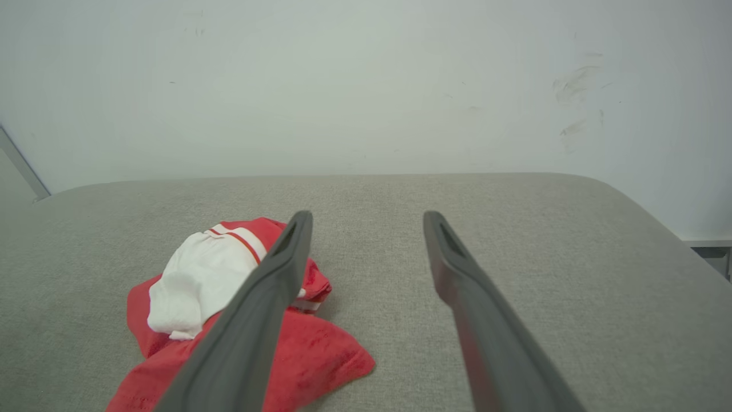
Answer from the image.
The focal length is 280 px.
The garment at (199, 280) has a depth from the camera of 8.1in.
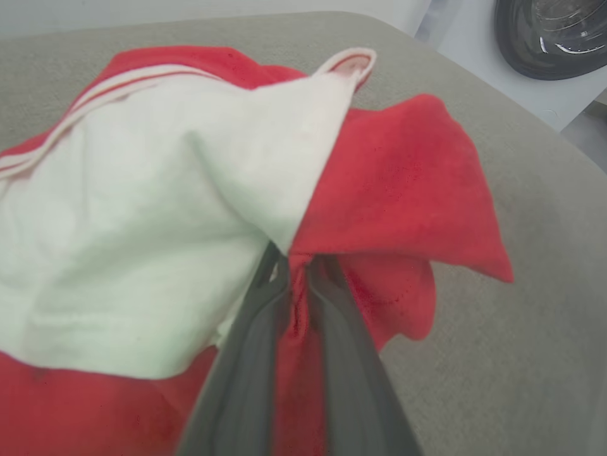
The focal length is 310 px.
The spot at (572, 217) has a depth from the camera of 11.1in.
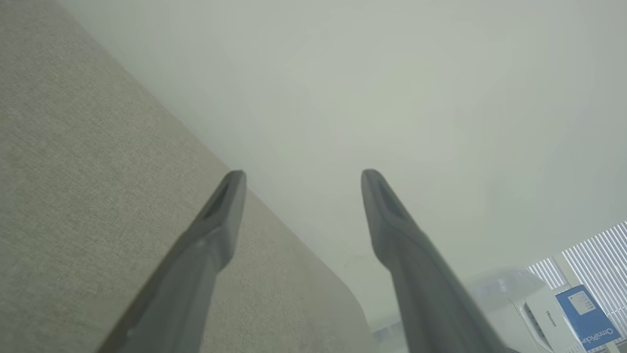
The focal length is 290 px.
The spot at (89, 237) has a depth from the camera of 8.4in.
